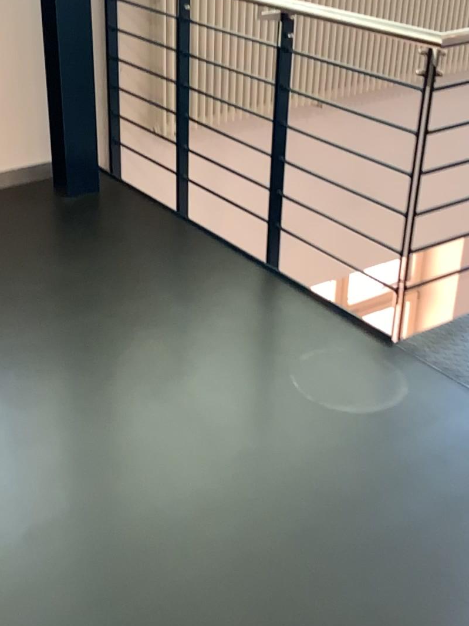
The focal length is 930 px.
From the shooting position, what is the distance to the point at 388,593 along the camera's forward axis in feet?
6.96

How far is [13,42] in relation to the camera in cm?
398

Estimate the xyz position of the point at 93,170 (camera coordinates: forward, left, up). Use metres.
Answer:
(4.31, 0.66, 0.67)

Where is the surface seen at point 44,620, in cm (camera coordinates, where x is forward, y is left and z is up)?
(200, 40, -65)

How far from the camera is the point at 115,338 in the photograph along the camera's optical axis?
3024 millimetres

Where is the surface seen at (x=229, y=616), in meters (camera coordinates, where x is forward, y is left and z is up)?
(2.03, 0.01, -0.64)

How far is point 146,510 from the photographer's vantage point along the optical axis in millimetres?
2317

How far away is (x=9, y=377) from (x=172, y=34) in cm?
167

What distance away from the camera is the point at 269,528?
228 centimetres

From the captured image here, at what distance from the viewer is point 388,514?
2353mm

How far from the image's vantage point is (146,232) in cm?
379

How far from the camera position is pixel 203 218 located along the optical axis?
156 inches

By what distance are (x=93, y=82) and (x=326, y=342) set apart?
193 centimetres

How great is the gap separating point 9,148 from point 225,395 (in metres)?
1.98

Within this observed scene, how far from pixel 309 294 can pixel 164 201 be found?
99 cm

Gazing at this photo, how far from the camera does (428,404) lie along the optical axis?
9.17 feet
